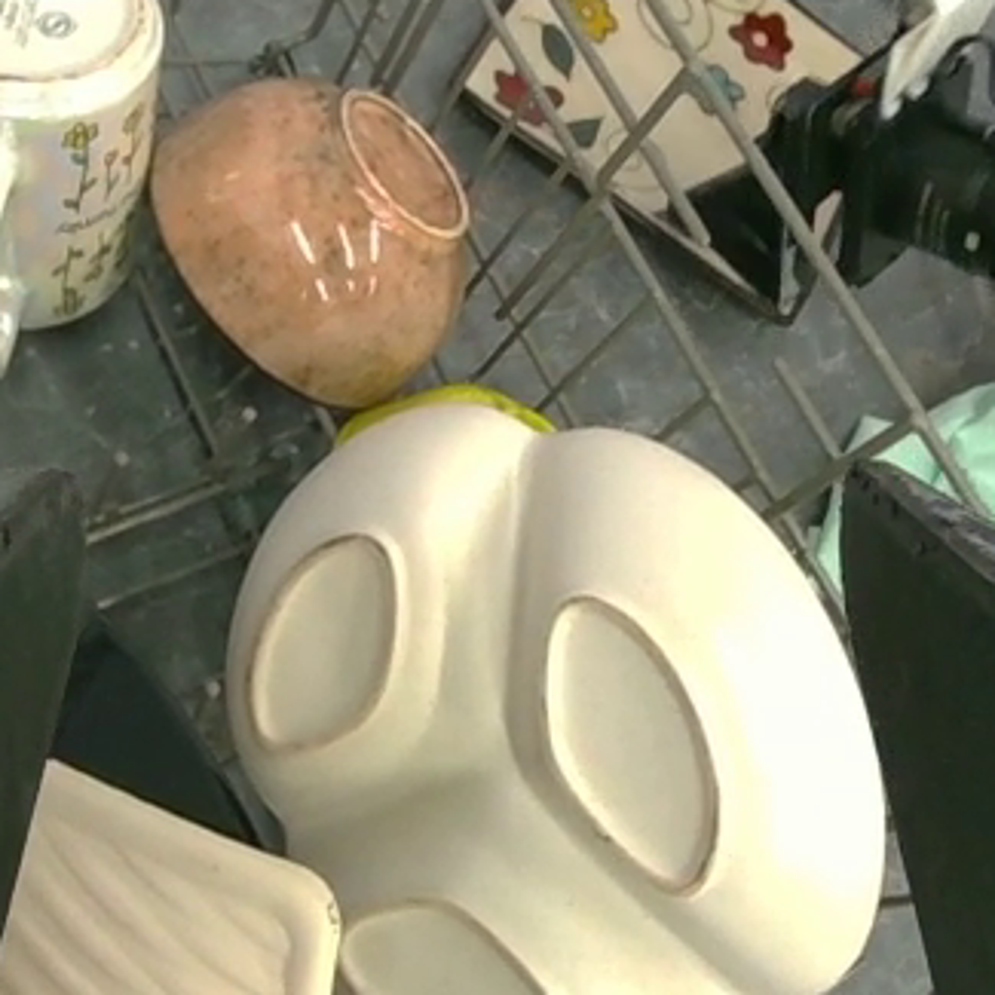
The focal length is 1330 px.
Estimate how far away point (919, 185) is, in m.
0.51
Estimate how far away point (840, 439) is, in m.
0.67
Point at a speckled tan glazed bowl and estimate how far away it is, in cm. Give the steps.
Position in the image: (313, 212)
Endpoints: (201, 107), (439, 345)
Apparent span = √((439 − 201)² + (345 − 107)²) = 337 px
Real span ≈ 11.8 cm
Distance = focal length × real span ÷ apparent span = 1330 × 11.8 ÷ 337 = 46.6 cm
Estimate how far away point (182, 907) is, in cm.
24.6
